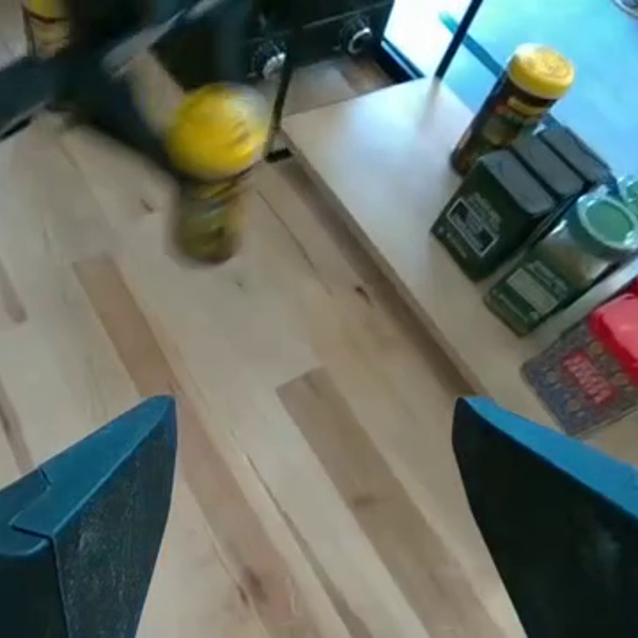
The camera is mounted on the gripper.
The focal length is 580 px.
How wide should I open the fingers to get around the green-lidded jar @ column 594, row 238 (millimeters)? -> I'd say 42 mm.
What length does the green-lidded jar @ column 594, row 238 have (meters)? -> My estimate is 0.110 m.
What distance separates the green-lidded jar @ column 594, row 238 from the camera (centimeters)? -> Looks like 34.3 cm.
